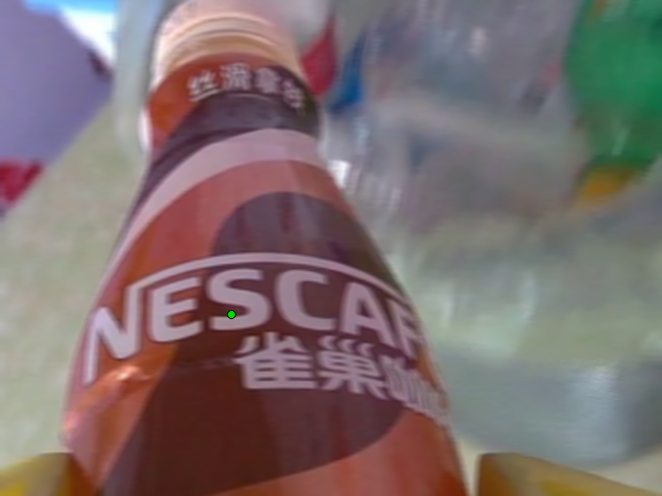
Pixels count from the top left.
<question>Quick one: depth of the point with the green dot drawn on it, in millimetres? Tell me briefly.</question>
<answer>Somewhere near 86 mm.</answer>
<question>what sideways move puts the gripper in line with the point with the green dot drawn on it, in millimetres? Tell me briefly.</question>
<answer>For the point with the green dot drawn on it: 7 mm to the left.</answer>
